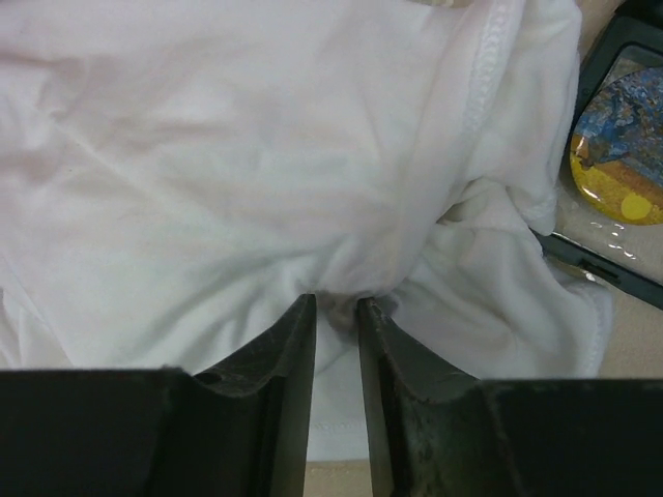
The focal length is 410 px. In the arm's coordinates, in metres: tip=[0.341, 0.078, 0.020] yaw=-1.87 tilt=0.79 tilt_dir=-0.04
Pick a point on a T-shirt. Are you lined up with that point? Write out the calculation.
T-shirt: pixel (207, 155)
Going straight down, the gripper lands at: (335, 303)
Gap right in the picture ~ -0.038 m
Gap up in the picture ~ 0.052 m
Picture right, in the arm's axes = (cos(yaw), sin(yaw)) = (cos(-1.87), sin(-1.87)) = (-0.295, -0.956)
Picture up, in the arm's axes = (-sin(yaw), cos(yaw)) = (0.956, -0.295)
Move = gap right * picture right + gap up * picture up = -0.038 * (-0.295, -0.956) + 0.052 * (0.956, -0.295) = (0.061, 0.021) m
Target = tip + move = (0.341, 0.078) + (0.061, 0.021) = (0.402, 0.099) m
Length of the move = sqrt(0.061**2 + 0.021**2) = 0.065 m
Lined up (within 0.02 m)? 0.065 >= 0.02, so no
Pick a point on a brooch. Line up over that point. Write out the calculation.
Brooch: pixel (622, 155)
Going straight down, the gripper lands at: (335, 303)
Gap right in the picture ~ 0.086 m
Gap up in the picture ~ 0.050 m
Picture right, in the arm's axes = (cos(yaw), sin(yaw)) = (cos(-1.87), sin(-1.87)) = (-0.295, -0.956)
Picture up, in the arm's axes = (-sin(yaw), cos(yaw)) = (0.956, -0.295)
Move = gap right * picture right + gap up * picture up = 0.086 * (-0.295, -0.956) + 0.050 * (0.956, -0.295) = (0.022, -0.097) m
Target = tip + move = (0.341, 0.078) + (0.022, -0.097) = (0.363, -0.019) m
Length of the move = sqrt(0.022**2 + (-0.097)**2) = 0.099 m
Lined up before the move (within 0.02 m)? 0.099 >= 0.02, so no
